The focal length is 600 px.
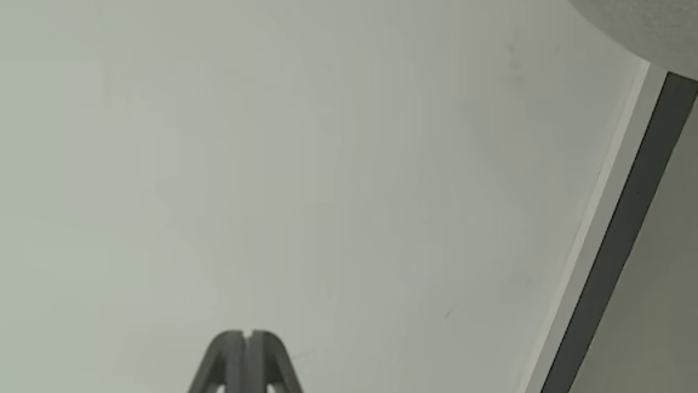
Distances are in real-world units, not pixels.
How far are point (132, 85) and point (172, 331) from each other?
285 millimetres

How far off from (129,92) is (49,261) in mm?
211

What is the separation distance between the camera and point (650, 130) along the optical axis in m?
0.700

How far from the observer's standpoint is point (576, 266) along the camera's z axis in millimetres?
746

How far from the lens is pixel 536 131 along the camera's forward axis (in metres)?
0.687

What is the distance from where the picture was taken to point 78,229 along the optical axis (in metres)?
0.618

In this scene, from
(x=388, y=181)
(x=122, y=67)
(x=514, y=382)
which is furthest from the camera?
(x=514, y=382)

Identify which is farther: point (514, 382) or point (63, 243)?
point (514, 382)

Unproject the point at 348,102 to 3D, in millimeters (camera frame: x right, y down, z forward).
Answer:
(-5, -94, 635)

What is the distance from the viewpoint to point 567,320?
764 mm

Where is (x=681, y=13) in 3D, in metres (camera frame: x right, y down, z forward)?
(0.142, -0.077, 0.295)

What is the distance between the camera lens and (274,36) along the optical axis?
0.600 m

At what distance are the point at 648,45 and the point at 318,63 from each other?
32.7 centimetres

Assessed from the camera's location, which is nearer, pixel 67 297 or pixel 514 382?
pixel 67 297

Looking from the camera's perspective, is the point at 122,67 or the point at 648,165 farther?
the point at 648,165

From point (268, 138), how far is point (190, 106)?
8.5 centimetres

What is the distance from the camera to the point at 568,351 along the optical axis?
788mm

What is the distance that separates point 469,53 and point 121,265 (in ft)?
1.405

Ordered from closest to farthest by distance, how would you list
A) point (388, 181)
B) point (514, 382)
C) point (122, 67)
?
point (122, 67) < point (388, 181) < point (514, 382)

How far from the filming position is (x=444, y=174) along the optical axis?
2.235ft

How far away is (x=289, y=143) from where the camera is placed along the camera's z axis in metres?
0.635

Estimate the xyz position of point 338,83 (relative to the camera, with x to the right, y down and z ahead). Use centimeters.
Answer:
(-1.4, -11.1, 62.7)

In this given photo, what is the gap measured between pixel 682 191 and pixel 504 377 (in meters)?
0.299
